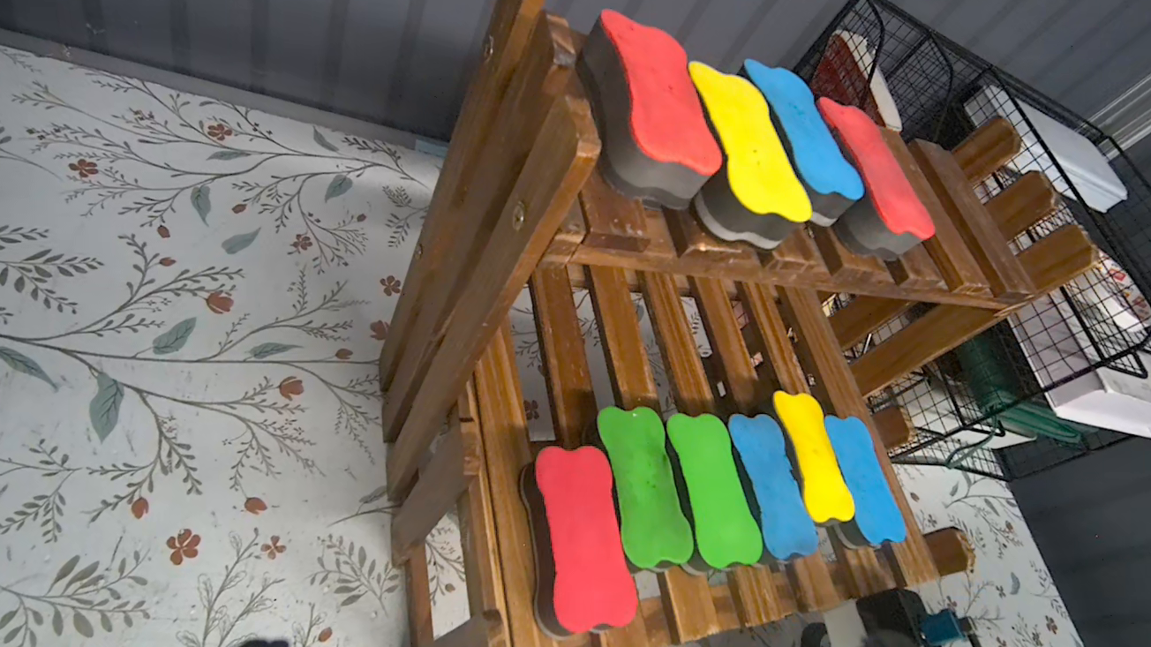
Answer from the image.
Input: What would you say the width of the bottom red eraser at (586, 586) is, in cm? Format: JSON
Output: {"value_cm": 3.5}
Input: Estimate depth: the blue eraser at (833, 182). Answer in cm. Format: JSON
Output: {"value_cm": 22.3}
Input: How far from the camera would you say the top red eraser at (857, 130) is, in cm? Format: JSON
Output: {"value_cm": 25.4}
